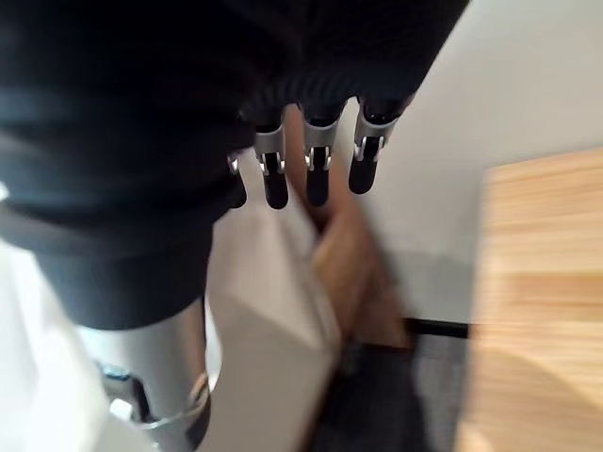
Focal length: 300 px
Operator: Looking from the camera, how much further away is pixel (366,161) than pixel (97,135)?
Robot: ~12.1 cm
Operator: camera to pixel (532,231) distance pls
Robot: ~41.0 cm
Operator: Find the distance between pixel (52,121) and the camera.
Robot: ~4.6 cm
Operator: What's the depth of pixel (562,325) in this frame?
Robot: ~32.3 cm
